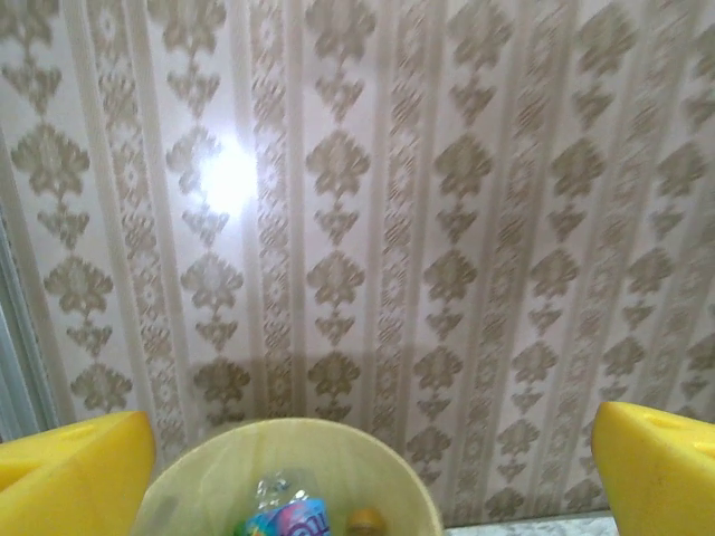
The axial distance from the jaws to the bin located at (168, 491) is 21.2 cm.
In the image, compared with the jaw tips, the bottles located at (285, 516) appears lower.
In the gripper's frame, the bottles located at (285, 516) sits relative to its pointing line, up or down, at 32.9 cm down.
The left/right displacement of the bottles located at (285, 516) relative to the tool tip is 7.6 cm to the left.
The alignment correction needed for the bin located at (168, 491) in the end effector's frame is 19.0 cm to the left and 30.6 cm down.
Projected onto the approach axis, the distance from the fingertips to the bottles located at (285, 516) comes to 20.3 cm.
